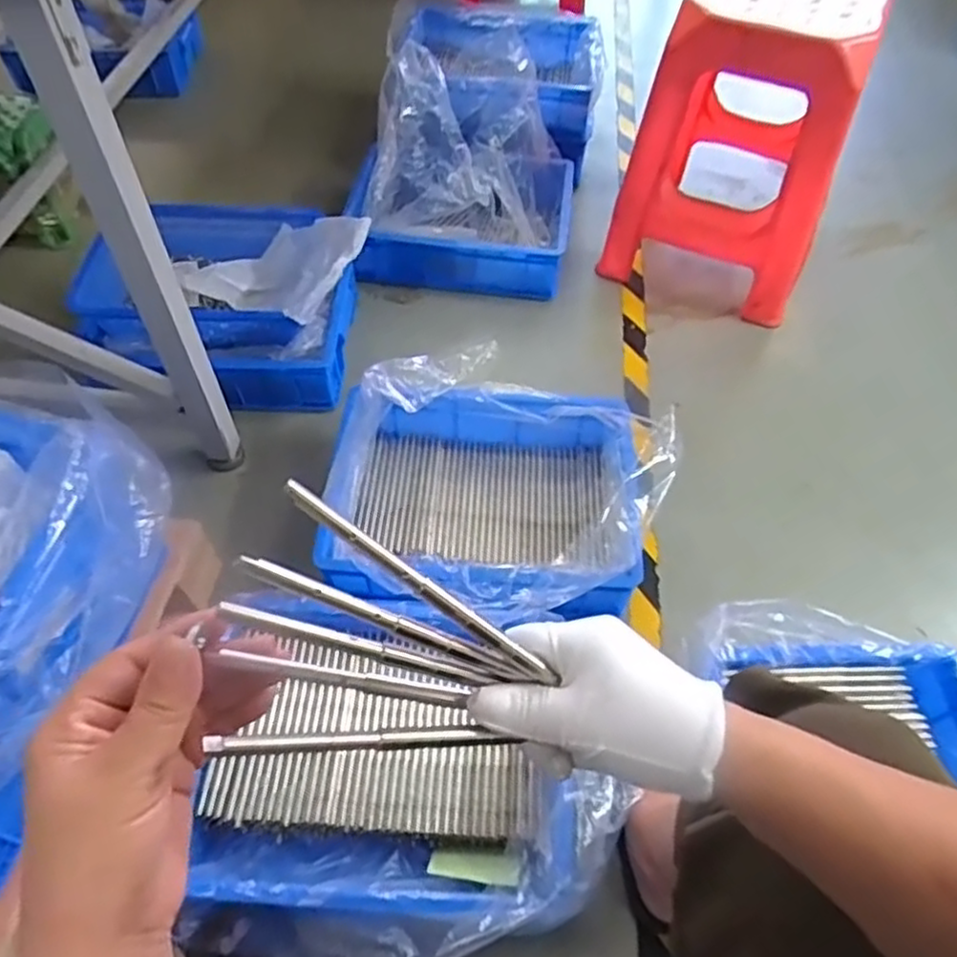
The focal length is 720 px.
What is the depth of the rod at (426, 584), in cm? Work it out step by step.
Edge pixels: (286, 486), (558, 684)
Real size ~ 14.6 cm
Size in pixels = sqrt((558 - 286)**2 + (684 - 486)**2) = 336 px
Distance from the camera = focal length * real size / size in pixels = 720 * 14.6 / 336 = 31.3 cm
